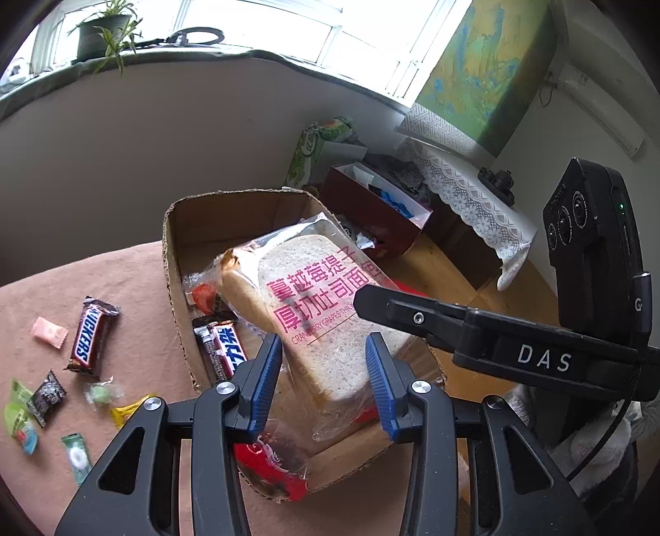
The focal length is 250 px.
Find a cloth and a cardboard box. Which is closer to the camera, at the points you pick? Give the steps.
Cloth: pixel (505, 229), depth ≈ 75.4 cm
Cardboard box: pixel (347, 194), depth ≈ 68.1 cm
Compare the depths: 68.1 < 75.4
Closer: cardboard box
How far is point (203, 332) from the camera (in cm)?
18.3
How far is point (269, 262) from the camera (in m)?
0.139
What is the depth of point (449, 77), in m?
0.719
